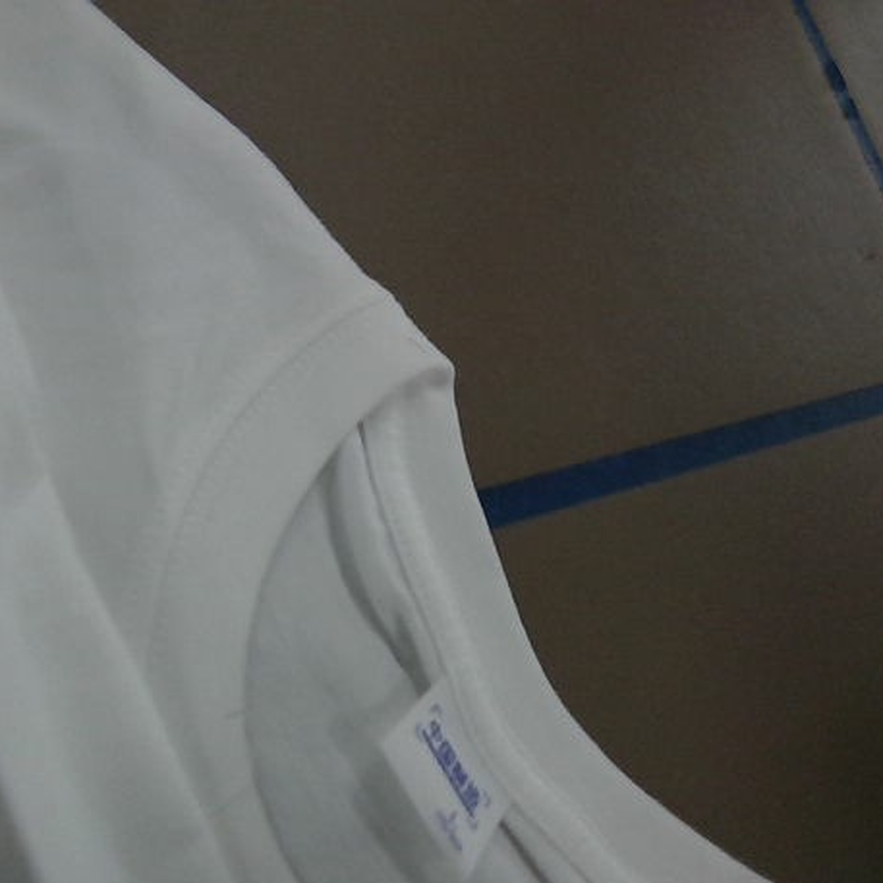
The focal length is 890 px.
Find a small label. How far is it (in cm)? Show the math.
Pixel: (456, 768)
Opposite edges: (408, 709), (480, 854)
Size in the image = sqrt((480 - 408)^2 + (854 - 709)^2) = 162 px
Real size ≈ 3.2 cm
Distance from the camera = focal length * real size / size in the image = 890 * 3.2 / 162 = 17.6 cm
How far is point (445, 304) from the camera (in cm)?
22.7
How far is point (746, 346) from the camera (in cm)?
27.8
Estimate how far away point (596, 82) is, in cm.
28.7
